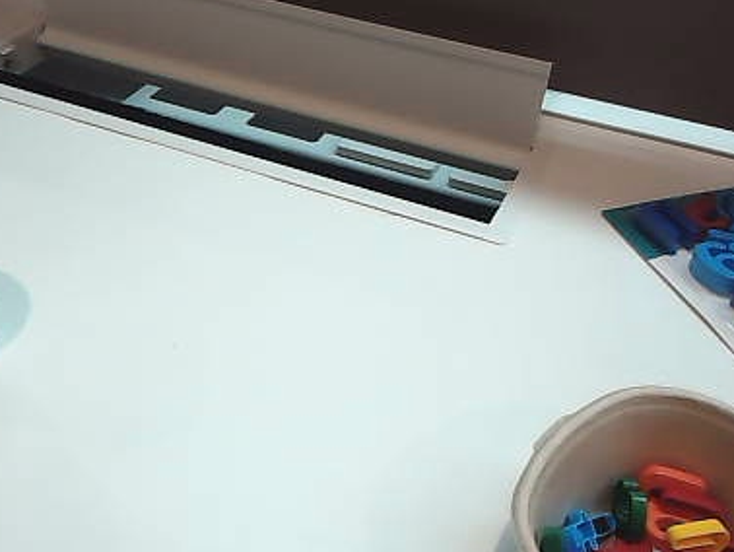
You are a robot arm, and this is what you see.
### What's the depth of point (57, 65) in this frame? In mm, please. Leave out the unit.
612

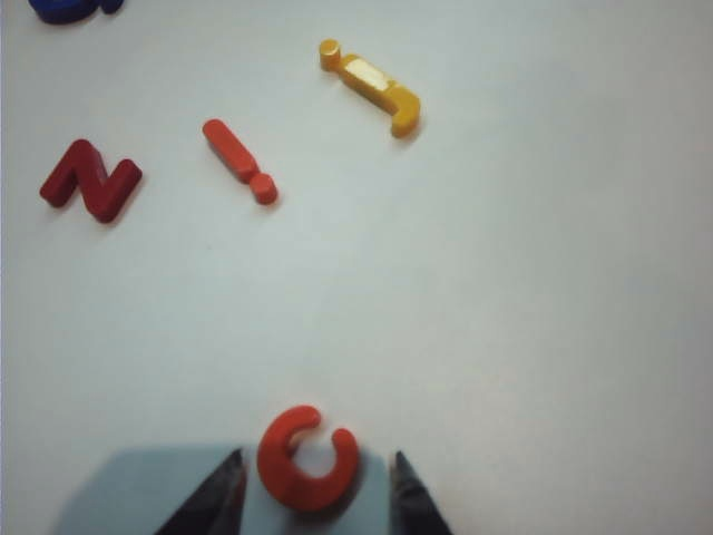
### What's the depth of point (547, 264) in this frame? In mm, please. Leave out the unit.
140

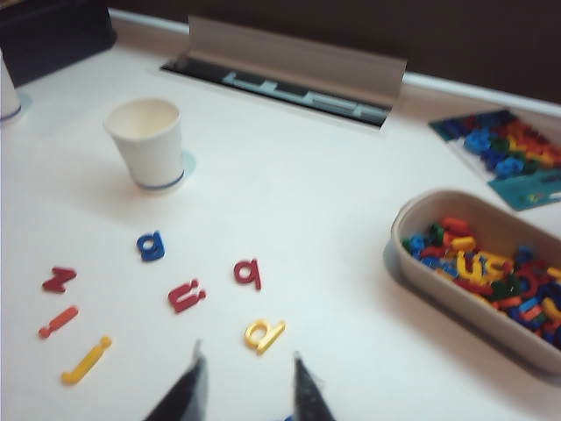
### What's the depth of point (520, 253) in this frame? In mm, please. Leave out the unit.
354

